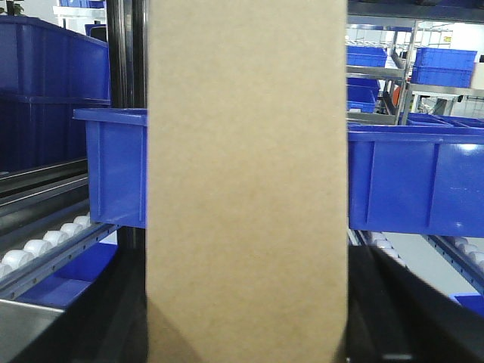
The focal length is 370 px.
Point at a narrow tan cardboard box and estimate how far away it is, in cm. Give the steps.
Position in the image: (246, 181)
Opposite edges: (148, 181), (346, 181)
Size in the image = 346 - 148 = 198 px
Actual size ≈ 4.5 cm
Distance from the camera = focal length * actual size / size in the image = 370 * 4.5 / 198 = 8.4 cm
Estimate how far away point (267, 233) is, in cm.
8.5
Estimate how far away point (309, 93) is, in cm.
8.4
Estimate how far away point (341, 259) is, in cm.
8.6
